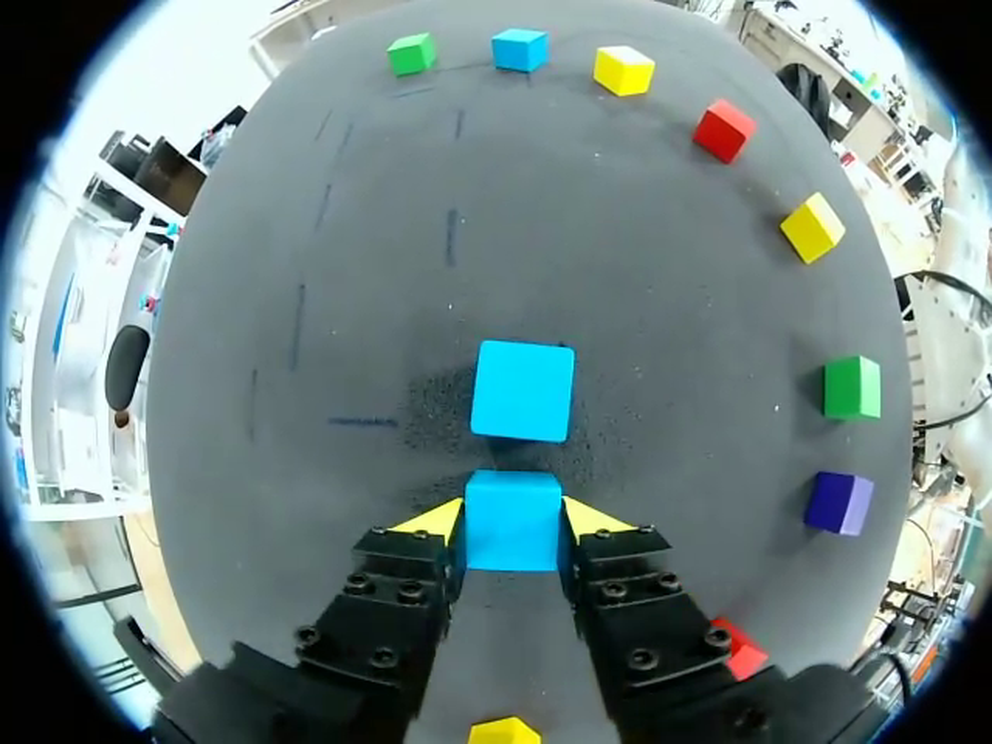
width of the blue cube located at (521, 402)?
30 millimeters.

what depth is the blue cube located at (521, 402) at
100 millimeters.

